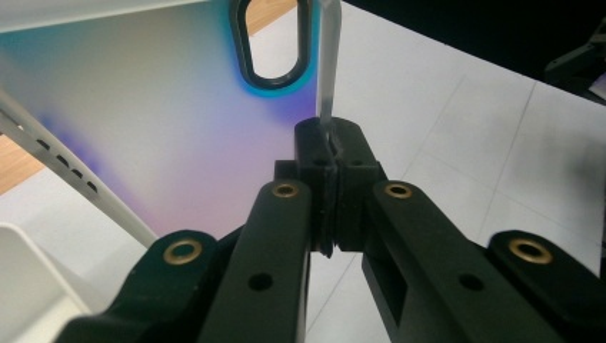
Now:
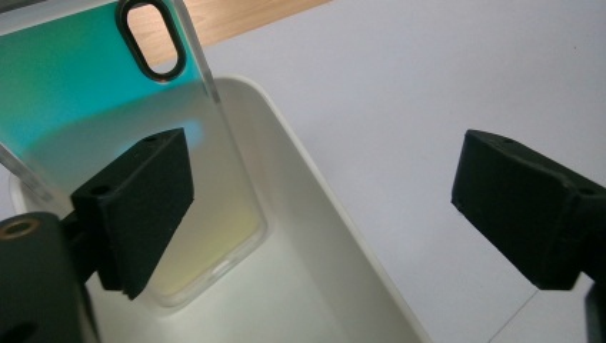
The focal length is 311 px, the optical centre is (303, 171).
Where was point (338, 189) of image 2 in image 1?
hidden
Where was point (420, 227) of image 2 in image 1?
hidden
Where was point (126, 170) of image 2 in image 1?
on the gripper
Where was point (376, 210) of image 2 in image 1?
hidden
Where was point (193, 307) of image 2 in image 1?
out of view
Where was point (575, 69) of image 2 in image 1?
[351, 99]
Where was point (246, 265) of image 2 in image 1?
out of view
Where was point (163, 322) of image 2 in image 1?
out of view
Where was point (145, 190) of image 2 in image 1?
on the gripper
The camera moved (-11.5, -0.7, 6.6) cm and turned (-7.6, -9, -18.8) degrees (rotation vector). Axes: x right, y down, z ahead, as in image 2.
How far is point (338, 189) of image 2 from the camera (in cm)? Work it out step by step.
Same point in image 1: hidden, so can't triangulate
Depth by eye ≈ 22.2 cm
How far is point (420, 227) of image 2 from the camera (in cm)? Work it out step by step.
Same point in image 1: hidden, so can't triangulate
Depth by eye ≈ 21.7 cm
